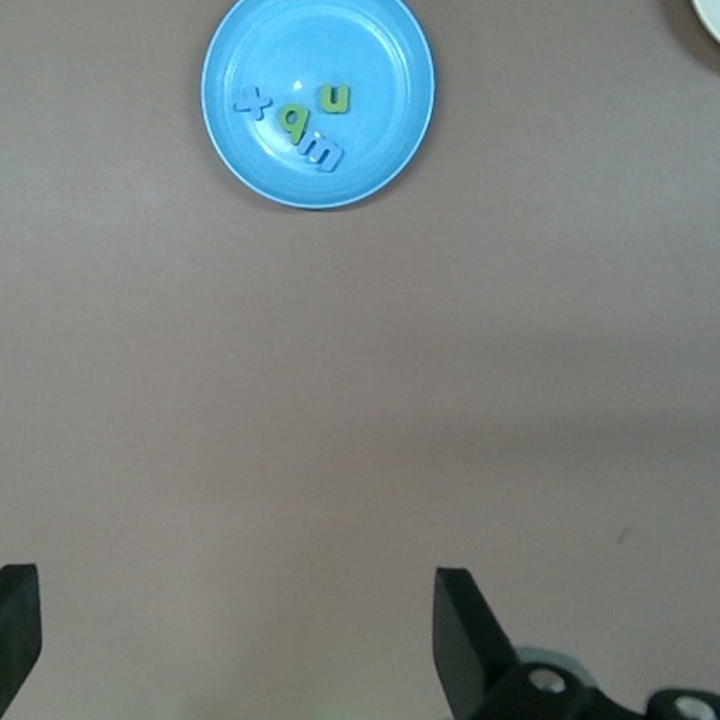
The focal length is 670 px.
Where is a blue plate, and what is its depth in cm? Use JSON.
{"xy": [316, 38], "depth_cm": 58.0}
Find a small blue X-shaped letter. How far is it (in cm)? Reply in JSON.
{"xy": [251, 102], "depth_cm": 59.3}
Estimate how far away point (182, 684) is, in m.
0.695
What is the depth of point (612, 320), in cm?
61.0
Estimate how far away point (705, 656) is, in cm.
65.4
